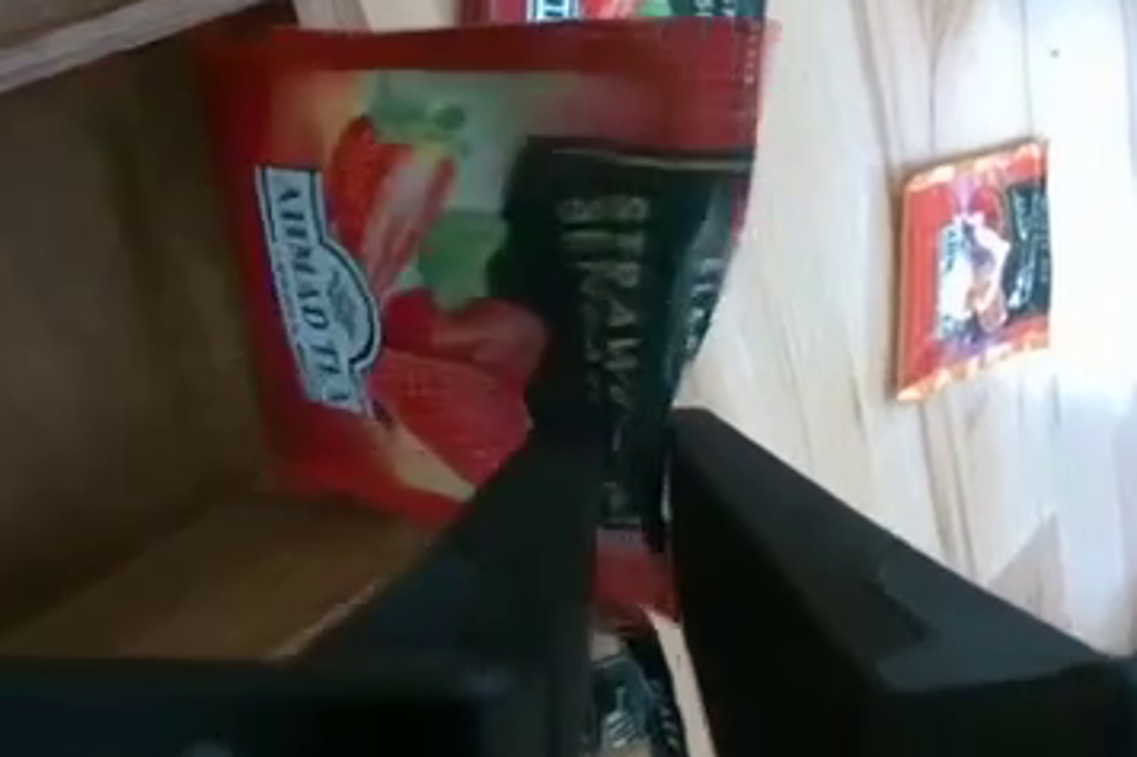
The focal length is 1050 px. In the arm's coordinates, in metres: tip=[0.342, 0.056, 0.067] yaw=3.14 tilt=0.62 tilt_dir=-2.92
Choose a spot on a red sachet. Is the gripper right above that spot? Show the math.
Red sachet: pixel (435, 276)
Spot straight below the gripper: (325, 289)
Error right in the picture: about -0.013 m, after correcting for the viewing angle (in raw pixels, the point is right of the landing spot)
Error up in the picture: about 0.016 m
Picture right, in the arm's axes = (cos(yaw), sin(yaw)) = (cos(3.14), sin(3.14)) = (-1.000, 0.002)
Picture up, in the arm's axes = (-sin(yaw), cos(yaw)) = (-0.002, -1.000)
Move = error right * picture right + error up * picture up = -0.013 * (-1.000, 0.002) + 0.016 * (-0.002, -1.000) = (0.013, -0.016) m
Goal = tip + move = (0.342, 0.056) + (0.013, -0.016) = (0.355, 0.040) m
Length of the move = sqrt(0.013^2 + (-0.016)^2) = 0.021 m
Lined up (within 0.02 m)? 0.021 >= 0.02, so no
